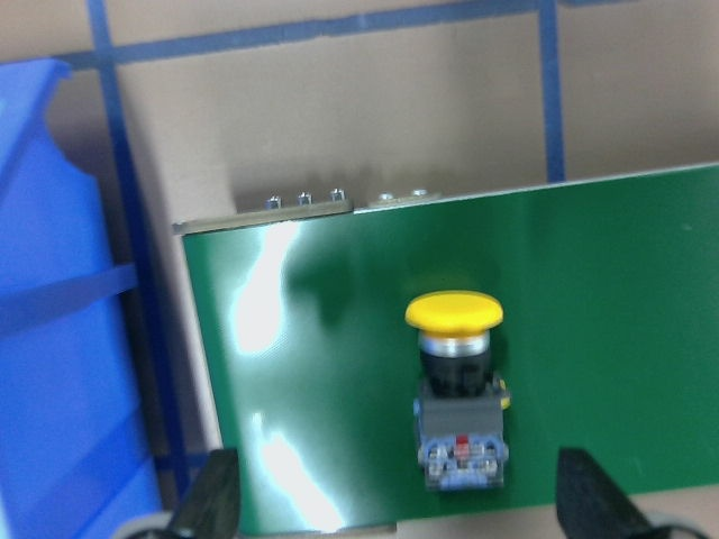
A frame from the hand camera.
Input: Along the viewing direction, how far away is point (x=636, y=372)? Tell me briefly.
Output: 239 millimeters from the camera.
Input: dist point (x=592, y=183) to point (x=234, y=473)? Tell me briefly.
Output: My estimate is 183 millimeters.
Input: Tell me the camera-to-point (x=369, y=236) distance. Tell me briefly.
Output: 229 millimeters or so.
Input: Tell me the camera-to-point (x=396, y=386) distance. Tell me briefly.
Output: 241 millimeters or so.
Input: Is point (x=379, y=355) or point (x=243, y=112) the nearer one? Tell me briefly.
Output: The nearer one is point (x=379, y=355).
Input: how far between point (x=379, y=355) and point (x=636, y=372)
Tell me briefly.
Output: Around 118 millimeters, point to point.
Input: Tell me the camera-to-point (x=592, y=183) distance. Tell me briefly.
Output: Approximately 225 millimeters.
